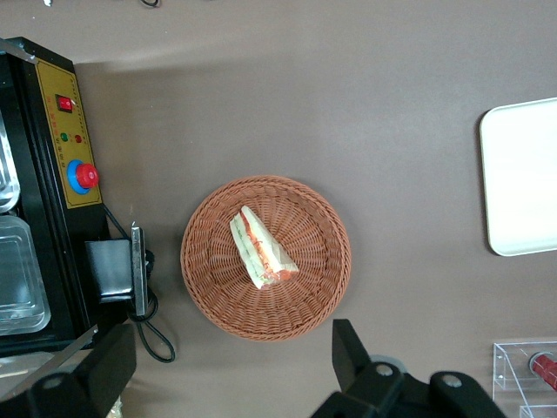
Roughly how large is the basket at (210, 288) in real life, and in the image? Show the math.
Real size ≈ 29.1 cm
Edges: (185, 281), (346, 235)
Apparent size = √((346 - 185)² + (281 - 235)²) = 167 px
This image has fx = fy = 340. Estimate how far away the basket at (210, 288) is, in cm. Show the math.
Depth = focal length × real size / apparent size = 340 × 29.1 / 167 = 59.2 cm
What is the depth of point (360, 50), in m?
0.576
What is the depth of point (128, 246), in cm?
58.7
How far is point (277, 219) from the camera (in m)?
0.604
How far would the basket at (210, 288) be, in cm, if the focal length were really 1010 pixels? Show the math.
Depth = focal length × real size / apparent size = 1010 × 29.1 / 167 = 176.0 cm
